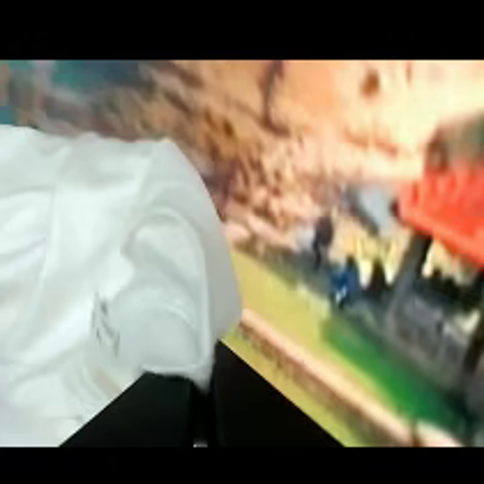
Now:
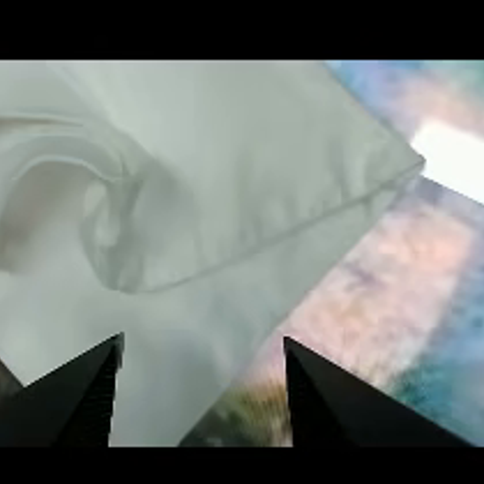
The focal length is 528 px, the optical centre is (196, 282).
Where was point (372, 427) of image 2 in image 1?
on the gripper
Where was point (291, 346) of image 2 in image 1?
on the gripper
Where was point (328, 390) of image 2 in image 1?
on the gripper
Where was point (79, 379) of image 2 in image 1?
on the gripper
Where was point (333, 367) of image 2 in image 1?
on the gripper
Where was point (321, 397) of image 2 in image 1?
on the gripper
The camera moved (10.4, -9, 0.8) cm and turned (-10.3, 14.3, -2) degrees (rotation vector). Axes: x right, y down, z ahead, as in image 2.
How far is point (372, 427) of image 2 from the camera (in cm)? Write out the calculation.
Match in image 1: it moves with the camera, so can't triangulate
Depth ≈ 10.9 cm
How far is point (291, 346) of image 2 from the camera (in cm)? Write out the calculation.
Match in image 1: it moves with the camera, so can't triangulate
Depth ≈ 15.9 cm
